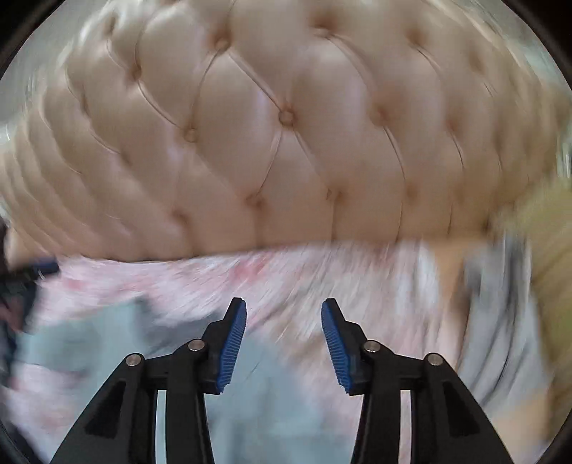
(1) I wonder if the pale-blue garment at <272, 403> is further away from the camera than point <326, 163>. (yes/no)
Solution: no
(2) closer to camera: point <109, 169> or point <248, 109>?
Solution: point <248, 109>
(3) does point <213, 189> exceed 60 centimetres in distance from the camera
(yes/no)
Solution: no
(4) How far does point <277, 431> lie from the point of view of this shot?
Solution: around 17.5 centimetres
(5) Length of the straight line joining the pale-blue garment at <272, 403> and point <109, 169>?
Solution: around 42.0 centimetres
